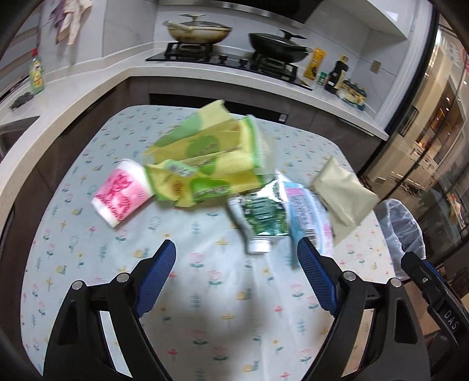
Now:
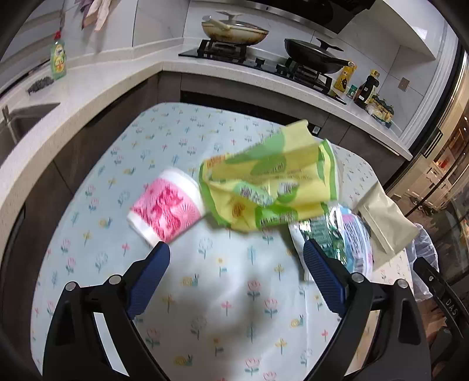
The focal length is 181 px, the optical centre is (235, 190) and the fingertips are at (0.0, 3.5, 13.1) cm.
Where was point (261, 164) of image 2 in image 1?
[193, 145]
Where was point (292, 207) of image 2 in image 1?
[224, 180]
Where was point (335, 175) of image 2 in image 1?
[257, 145]
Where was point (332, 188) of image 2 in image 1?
[254, 157]
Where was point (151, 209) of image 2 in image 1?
[108, 193]
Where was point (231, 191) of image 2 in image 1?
[163, 169]
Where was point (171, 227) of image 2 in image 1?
[122, 206]
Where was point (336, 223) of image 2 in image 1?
[279, 195]
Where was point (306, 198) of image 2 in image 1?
[228, 168]
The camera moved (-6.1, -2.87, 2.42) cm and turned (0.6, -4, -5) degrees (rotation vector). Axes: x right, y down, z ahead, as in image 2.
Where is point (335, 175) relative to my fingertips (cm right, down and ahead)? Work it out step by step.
Match in image 1: (257, 145)
Lens distortion: too large to triangulate
Depth ~ 16.6 cm
Right of the camera ~ 10.4 cm
Down from the camera ~ -1.6 cm
Offset = (right, down, depth) - fingertips = (10.4, -1.6, 16.6) - (0.0, 3.5, 13.1) = (10.4, -5.1, 3.5) cm
Between the fingers? no
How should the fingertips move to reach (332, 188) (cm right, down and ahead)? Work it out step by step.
Match in image 1: (254, 157)
Lens distortion: too large to triangulate
Depth ~ 16.4 cm
Right of the camera ~ 9.8 cm
Down from the camera ~ -0.2 cm
Offset = (right, down, depth) - fingertips = (9.8, -0.2, 16.4) - (0.0, 3.5, 13.1) = (9.8, -3.7, 3.3) cm
Between the fingers? no
